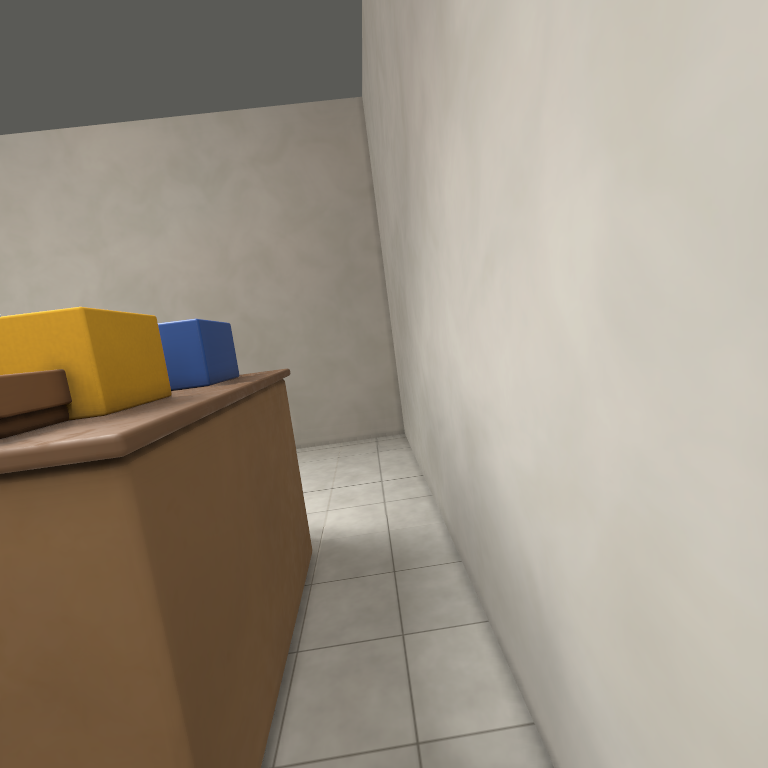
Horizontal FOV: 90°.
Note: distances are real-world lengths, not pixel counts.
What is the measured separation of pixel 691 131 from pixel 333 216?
3.097 m

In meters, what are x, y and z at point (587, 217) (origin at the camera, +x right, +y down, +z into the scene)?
(0.212, -0.174, 0.401)

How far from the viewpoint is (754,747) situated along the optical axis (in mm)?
288

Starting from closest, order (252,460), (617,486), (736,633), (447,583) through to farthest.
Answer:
(736,633) → (617,486) → (252,460) → (447,583)

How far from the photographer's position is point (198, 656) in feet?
1.973

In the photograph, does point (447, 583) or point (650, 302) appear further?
point (447, 583)

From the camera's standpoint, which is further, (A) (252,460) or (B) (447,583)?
(B) (447,583)

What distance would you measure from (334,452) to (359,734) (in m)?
2.223

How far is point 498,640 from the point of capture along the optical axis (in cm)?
102.2

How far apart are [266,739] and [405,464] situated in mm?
1761

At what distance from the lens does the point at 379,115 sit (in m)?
2.056

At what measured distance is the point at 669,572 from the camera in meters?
0.352

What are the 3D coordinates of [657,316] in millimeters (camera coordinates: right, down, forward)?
(231, -57, 325)

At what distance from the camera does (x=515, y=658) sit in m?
0.886

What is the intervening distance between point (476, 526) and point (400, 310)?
1.506 metres

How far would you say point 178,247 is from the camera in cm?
303.8

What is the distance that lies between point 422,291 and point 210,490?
3.403 ft

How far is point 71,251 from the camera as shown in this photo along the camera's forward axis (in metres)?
2.998

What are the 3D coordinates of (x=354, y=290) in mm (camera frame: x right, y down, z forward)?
(-241, -765, 3149)

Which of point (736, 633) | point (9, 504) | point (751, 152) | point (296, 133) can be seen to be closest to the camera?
point (751, 152)

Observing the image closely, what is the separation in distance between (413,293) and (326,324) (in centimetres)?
158.9

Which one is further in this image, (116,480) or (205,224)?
(205,224)

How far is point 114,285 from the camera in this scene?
304.4 cm
